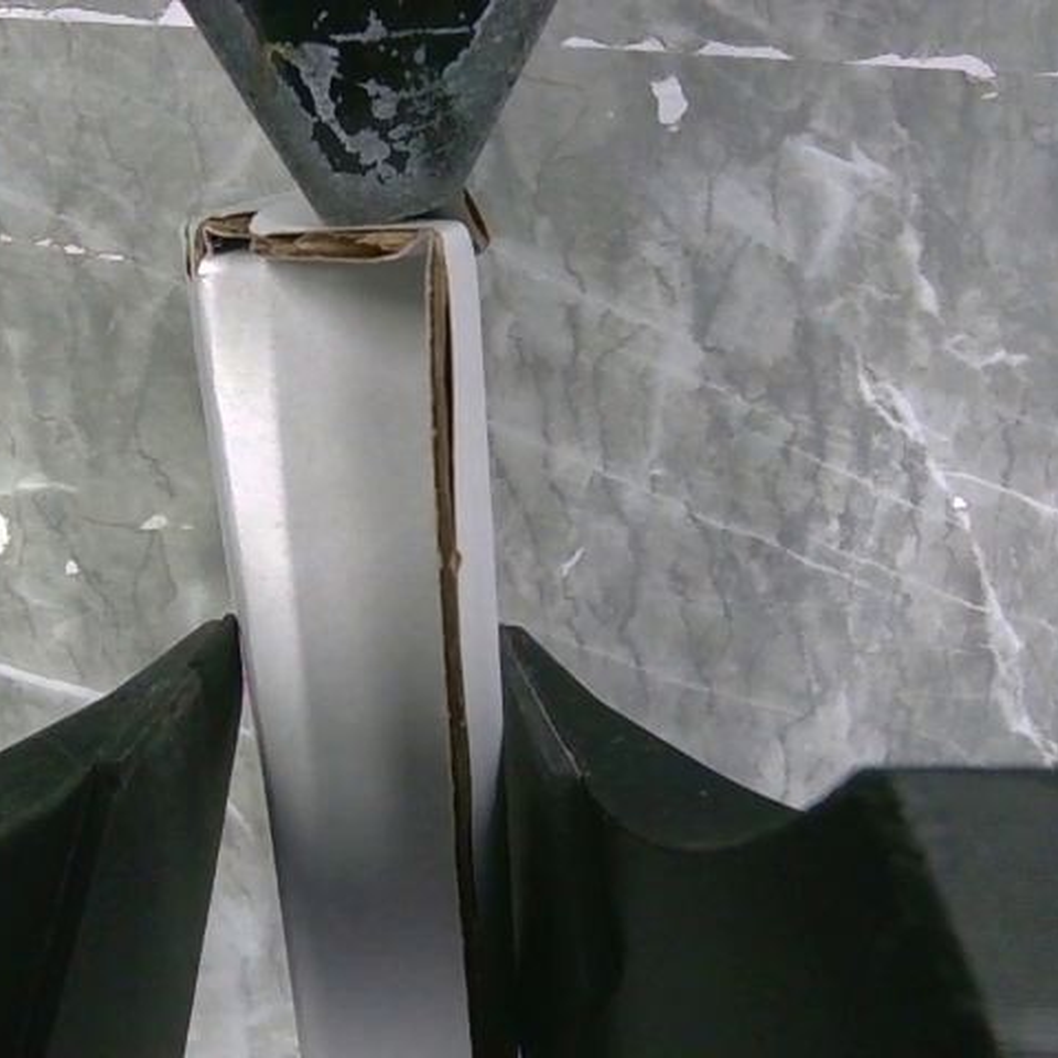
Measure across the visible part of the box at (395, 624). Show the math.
Actual size ≈ 3.2 cm
Edge pixels: (243, 636), (498, 617)
Apparent size = sqrt((498 - 243)^2 + (636 - 617)^2) = 256 px
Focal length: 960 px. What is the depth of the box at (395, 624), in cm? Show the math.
Distance from the camera = focal length * actual size / apparent size = 960 * 3.2 / 256 = 12.0 cm
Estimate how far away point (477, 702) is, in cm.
11.8
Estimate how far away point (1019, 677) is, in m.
0.22
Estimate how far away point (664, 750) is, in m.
0.09
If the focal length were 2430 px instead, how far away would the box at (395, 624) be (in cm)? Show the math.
Distance from the camera = focal length * actual size / apparent size = 2430 * 3.2 / 256 = 30.4 cm
